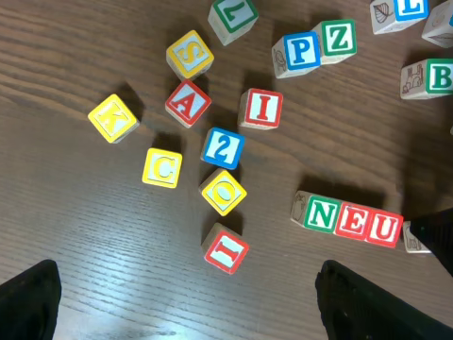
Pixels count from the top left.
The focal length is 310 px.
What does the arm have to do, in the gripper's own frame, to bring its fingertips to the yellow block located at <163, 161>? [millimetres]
In the end effector's own frame, reaching the yellow block located at <163, 161> takes a move of 18 millimeters left, 34 millimeters down and 164 millimeters forward.

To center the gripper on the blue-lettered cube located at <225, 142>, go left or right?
I'm going with right.

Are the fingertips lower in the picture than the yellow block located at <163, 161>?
Yes.

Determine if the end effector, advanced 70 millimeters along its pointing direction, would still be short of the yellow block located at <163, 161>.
yes

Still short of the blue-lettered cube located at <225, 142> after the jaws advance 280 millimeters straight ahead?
no

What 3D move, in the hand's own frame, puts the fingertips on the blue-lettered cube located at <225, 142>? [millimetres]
It's 33 millimeters right, 21 millimeters down and 173 millimeters forward.

